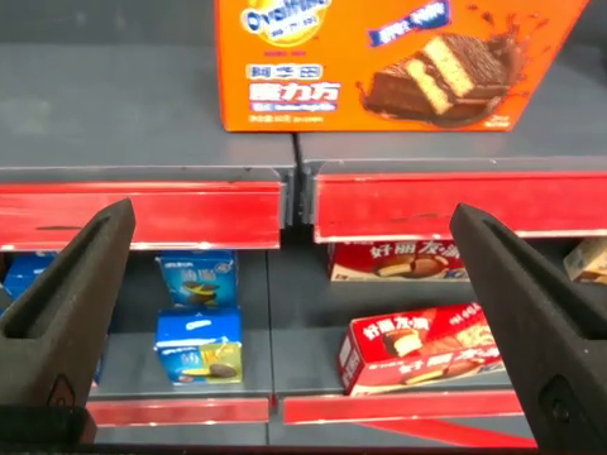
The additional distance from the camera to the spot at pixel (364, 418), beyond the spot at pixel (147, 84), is 29.9 cm.
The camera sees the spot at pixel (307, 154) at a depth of 23.6 cm.
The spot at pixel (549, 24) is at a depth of 21.2 cm.
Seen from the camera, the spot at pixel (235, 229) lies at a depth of 23.8 cm.
